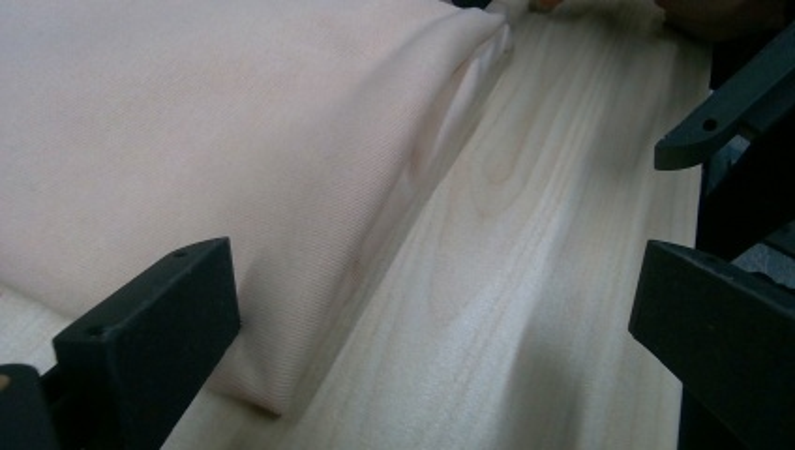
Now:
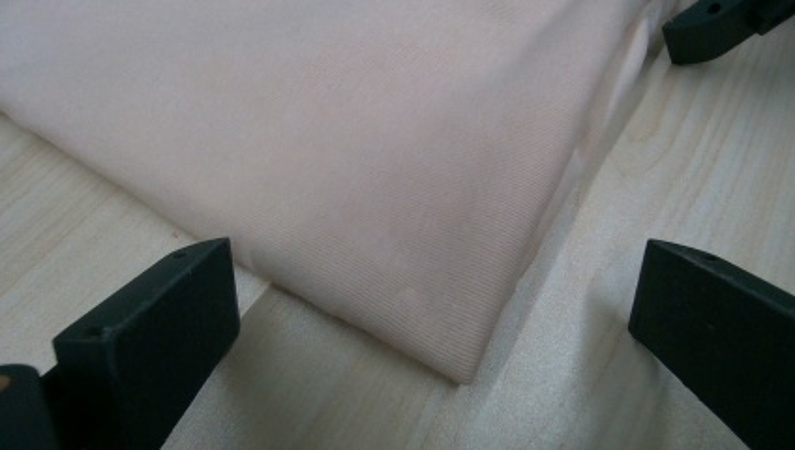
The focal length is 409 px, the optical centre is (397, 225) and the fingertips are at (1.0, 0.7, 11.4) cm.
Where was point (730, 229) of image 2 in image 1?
[567, 265]
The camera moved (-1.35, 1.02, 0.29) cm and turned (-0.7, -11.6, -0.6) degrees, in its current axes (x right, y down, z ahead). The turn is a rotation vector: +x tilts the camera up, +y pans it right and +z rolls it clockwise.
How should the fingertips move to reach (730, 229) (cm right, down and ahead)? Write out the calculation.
Same point in image 1: (567, 265)
Lens distortion: small
With the camera's turn undone = (567, 265) rotated by (0.7, 11.6, 0.6) degrees = (674, 267)
Parallax in x = 674 - 730 = -56 px
Pixels from centre = 674 - 397 = 277 px
Depth = (focal length * move right - pixels from centre * move ahead) / parallax = (409 * (-1.35) - 277 * 0.29) / (-56) = (-552.15 - 80.33) / (-56) = -632.48 / (-56) = 11.3 cm
Right of the camera = (x - centre x) * depth / focal length = (730 - 397) * 11.3 / 409 = 9.2 cm
Down from the camera = (y - centre y) * depth / focal length = (229 - 225) * 11.3 / 409 = 0.1 cm
Offset = (right, down, depth) - fingertips = (9.2, 0.1, 11.3) - (1.0, 0.7, 11.4) = (8.2, -0.6, -0.1) cm
Between the fingers? no
